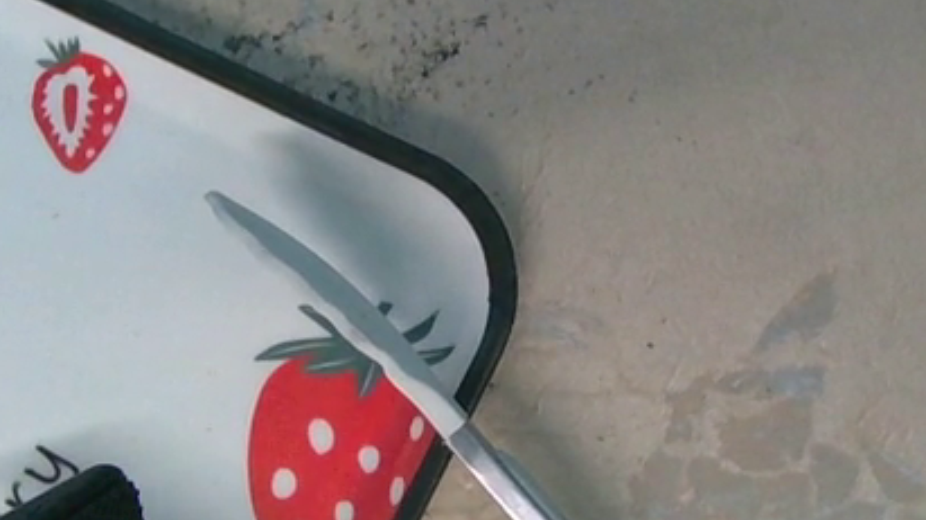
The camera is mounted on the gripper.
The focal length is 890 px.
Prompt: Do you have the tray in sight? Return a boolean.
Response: true

